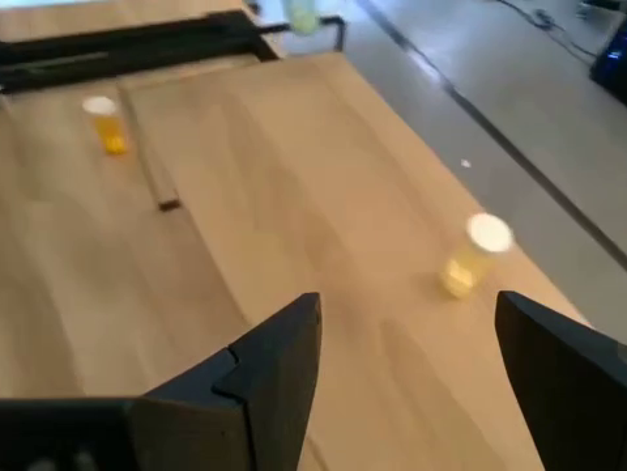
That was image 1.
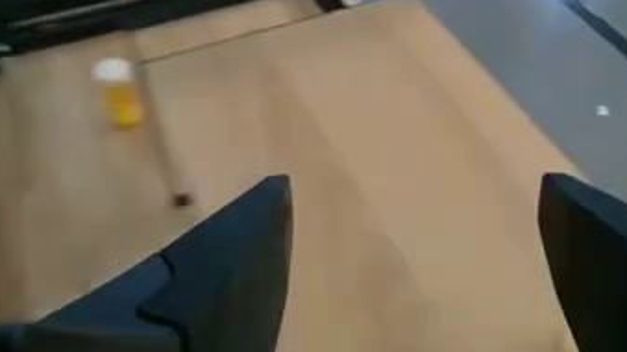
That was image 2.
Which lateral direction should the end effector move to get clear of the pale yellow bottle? Right.
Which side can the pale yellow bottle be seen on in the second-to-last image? Right.
